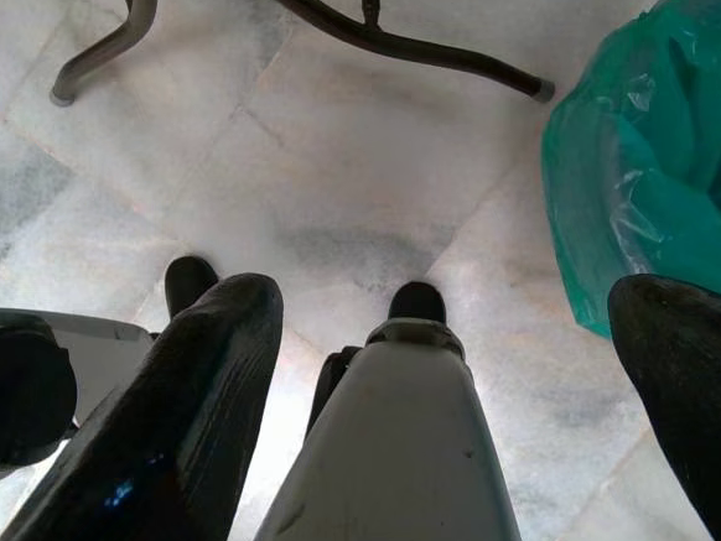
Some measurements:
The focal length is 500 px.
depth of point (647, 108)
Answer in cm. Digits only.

31.6

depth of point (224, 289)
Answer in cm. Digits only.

8.9

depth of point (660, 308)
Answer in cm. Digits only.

8.2

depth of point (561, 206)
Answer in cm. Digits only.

38.7

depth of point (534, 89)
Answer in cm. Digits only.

56.0

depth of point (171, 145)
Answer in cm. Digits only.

63.5

